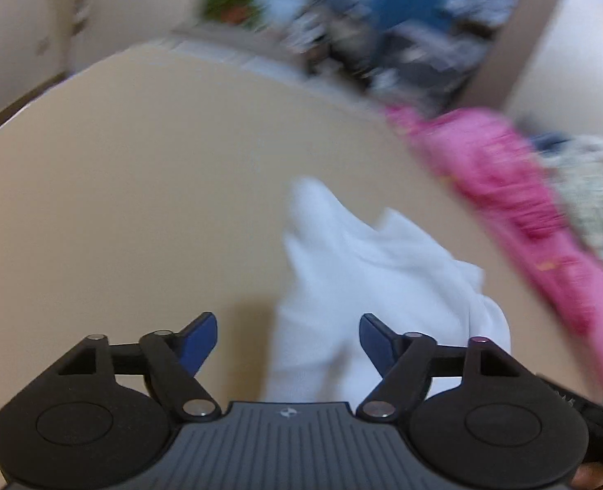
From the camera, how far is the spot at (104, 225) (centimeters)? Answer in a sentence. From the lens, the spot at (104, 225) is about 33.2 cm away.
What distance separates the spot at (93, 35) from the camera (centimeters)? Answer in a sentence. Relative to the camera, the spot at (93, 35) sits at a depth of 119.9 cm.
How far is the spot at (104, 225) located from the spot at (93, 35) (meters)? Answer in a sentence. Going straight from the spot at (104, 225) to the spot at (93, 35) covers 1.825 m.
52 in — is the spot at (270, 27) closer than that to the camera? No.
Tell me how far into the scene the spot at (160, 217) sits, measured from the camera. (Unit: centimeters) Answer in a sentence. The spot at (160, 217) has a depth from the camera of 38.4 cm.
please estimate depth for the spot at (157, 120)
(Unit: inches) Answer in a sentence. From the lens, the spot at (157, 120) is about 21.9 in away.
